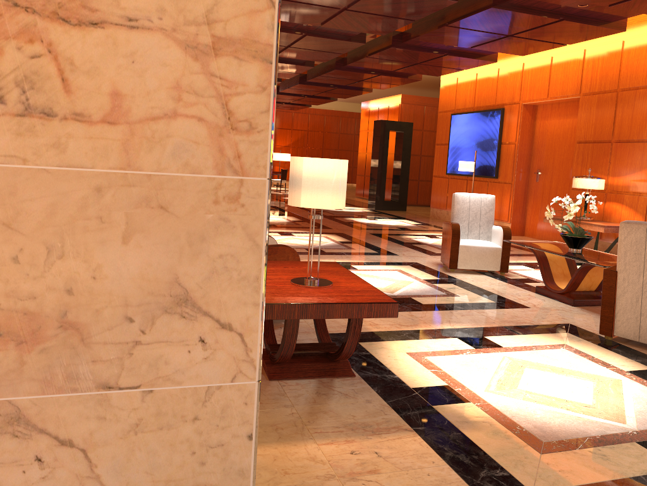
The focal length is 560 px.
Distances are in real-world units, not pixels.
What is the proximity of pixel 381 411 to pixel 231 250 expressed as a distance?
5.48 ft

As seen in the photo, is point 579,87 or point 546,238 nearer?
point 579,87

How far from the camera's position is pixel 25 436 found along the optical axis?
4.80 ft

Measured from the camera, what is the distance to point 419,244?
9210mm

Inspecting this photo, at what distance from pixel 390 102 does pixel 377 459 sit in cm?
1682

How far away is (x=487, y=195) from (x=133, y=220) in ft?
20.9

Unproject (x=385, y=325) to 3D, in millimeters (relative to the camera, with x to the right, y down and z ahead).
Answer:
(491, 828, 4419)

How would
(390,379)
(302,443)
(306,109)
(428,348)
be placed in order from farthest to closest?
(306,109), (428,348), (390,379), (302,443)

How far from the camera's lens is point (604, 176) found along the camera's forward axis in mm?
9066

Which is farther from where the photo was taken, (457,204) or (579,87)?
(579,87)

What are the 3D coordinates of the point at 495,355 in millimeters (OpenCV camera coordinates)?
(1187, 931, 3873)

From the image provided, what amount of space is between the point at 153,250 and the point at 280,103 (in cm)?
1987

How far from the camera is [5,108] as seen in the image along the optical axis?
1.36m

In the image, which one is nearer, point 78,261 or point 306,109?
point 78,261

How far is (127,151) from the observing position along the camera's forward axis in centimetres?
146

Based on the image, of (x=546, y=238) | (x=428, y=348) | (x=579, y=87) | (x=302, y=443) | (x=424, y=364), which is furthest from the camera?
(x=546, y=238)

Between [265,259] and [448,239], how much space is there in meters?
5.68

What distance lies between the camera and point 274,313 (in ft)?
9.18

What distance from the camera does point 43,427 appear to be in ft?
4.84

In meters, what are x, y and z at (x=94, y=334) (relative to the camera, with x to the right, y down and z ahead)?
(-0.61, 0.30, 1.49)

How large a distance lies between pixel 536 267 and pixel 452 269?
155 centimetres

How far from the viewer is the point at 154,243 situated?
1510 mm

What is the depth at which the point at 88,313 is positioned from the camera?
1.48 m
